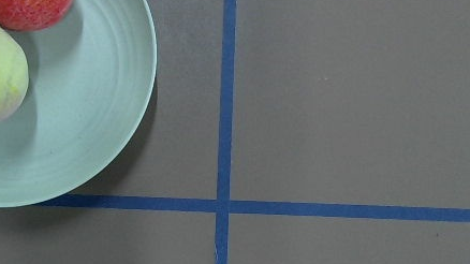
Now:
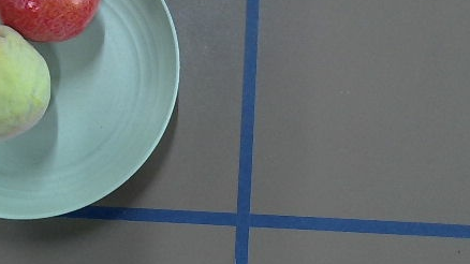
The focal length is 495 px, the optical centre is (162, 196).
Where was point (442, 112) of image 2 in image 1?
[420, 96]
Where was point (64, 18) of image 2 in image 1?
[40, 6]
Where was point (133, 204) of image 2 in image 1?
[114, 192]
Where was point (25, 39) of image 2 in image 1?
[1, 27]
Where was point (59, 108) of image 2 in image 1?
[38, 98]
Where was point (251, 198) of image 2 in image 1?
[230, 184]
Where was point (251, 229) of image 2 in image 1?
[231, 215]
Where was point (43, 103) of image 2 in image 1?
[20, 91]
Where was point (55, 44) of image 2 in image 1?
[33, 33]
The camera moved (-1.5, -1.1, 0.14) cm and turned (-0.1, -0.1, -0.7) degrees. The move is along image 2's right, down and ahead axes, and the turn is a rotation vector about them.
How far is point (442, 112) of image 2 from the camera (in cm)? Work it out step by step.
Match in image 1: (420, 96)
Lens distortion: small
Corrected for the turn = (420, 96) rotated by (0.1, 0.1, 0.7) degrees = (422, 98)
Parallax in x = 422 - 442 = -20 px
Pixels from centre = 422 - 162 = 260 px
Depth = (focal length * move right - pixels from centre * move ahead) / parallax = (495 * (-1.5) - 260 * 0.14) / (-20) = (-742.5 - 36.4) / (-20) = -778.9 / (-20) = 38.9 cm
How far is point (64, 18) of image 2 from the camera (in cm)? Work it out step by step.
Match in image 1: (40, 6)
Lens distortion: small
Corrected for the turn = (40, 6) rotated by (0.1, 0.1, 0.7) degrees = (43, 4)
Parallax in x = 43 - 64 = -21 px
Pixels from centre = 43 - 162 = -119 px
Depth = (focal length * move right - pixels from centre * move ahead) / parallax = (495 * (-1.5) - (-119) * 0.14) / (-21) = (-742.5 - (-16.66)) / (-21) = -725.84 / (-21) = 34.6 cm
